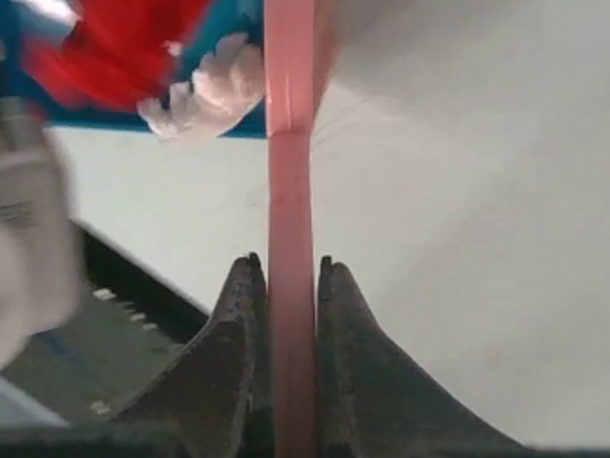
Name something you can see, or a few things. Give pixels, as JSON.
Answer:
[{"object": "whitish scrap", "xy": [207, 91]}, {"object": "pink brush", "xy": [292, 58]}]

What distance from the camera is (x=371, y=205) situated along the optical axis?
301 millimetres

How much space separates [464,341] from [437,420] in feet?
0.83

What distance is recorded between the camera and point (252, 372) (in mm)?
94

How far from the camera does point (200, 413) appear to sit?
81 mm

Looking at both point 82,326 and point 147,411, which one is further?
point 82,326

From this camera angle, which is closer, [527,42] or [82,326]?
[527,42]

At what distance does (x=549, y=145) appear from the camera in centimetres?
26.2

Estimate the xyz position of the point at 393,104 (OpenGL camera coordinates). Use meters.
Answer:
(0.031, 0.044, -0.272)

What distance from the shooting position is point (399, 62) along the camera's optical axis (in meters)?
0.26

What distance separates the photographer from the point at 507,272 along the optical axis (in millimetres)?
300

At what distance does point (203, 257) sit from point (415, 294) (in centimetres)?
9.5

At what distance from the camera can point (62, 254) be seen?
144 mm

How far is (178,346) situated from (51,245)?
25.2 cm

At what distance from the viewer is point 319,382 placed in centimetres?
9.2

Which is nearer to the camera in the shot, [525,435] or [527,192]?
[527,192]

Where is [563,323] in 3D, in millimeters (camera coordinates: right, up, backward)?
(101, -36, -305)

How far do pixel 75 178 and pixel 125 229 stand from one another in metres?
0.03
